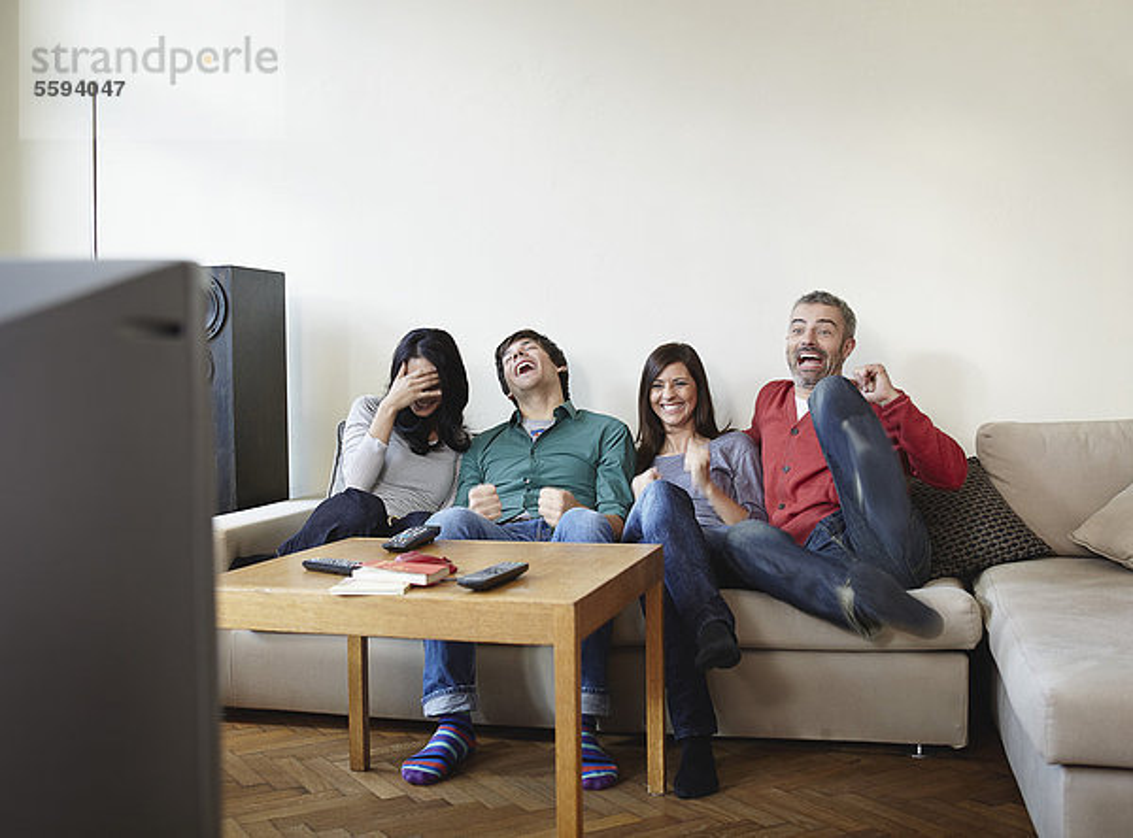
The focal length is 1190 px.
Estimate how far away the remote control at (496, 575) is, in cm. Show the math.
Edges: (459, 586), (528, 564)
True size across the line of sight ≈ 12.8 cm
Size in pixels = √((528 − 459)² + (586 − 564)²) = 72 px
Distance from the camera = focal length × true size / size in pixels = 1190 × 12.8 / 72 = 211.6 cm
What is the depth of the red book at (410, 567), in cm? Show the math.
Edges: (365, 563), (455, 573)
True size across the line of sight ≈ 16.6 cm
Size in pixels = √((455 − 365)² + (573 − 563)²) = 91 px
Distance from the camera = focal length × true size / size in pixels = 1190 × 16.6 / 91 = 217.1 cm
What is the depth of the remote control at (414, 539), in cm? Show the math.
Edges: (382, 547), (440, 531)
True size across the line of sight ≈ 12.8 cm
Size in pixels = √((440 − 382)² + (547 − 531)²) = 60 px
Distance from the camera = focal length × true size / size in pixels = 1190 × 12.8 / 60 = 253.9 cm
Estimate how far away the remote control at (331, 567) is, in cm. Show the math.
Edges: (302, 561), (360, 568)
True size across the line of sight ≈ 11.3 cm
Size in pixels = √((360 − 302)² + (568 − 561)²) = 58 px
Distance from the camera = focal length × true size / size in pixels = 1190 × 11.3 / 58 = 231.8 cm
